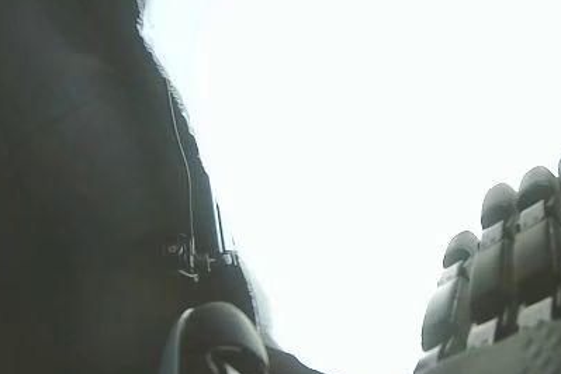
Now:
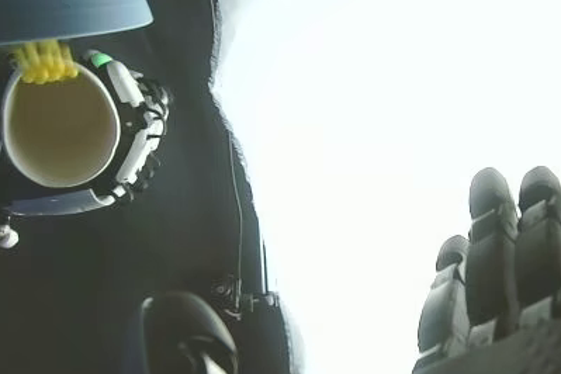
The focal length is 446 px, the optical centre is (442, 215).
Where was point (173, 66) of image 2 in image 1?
[97, 9]
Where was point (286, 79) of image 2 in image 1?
[222, 17]
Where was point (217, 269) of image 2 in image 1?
[169, 230]
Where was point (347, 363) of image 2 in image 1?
[314, 318]
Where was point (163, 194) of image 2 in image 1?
[102, 153]
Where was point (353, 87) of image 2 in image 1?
[295, 22]
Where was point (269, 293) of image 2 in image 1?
[226, 252]
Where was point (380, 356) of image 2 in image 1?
[346, 308]
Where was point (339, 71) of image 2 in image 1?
[278, 4]
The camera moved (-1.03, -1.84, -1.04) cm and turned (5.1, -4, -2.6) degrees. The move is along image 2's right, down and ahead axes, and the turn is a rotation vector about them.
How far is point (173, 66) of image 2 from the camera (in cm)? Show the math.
In image 1: (97, 9)
Lens distortion: too large to triangulate
Estimated depth ~ 48.9 cm
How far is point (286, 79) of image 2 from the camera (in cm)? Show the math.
In image 1: (222, 17)
Lens distortion: too large to triangulate
Estimated depth ~ 43.9 cm
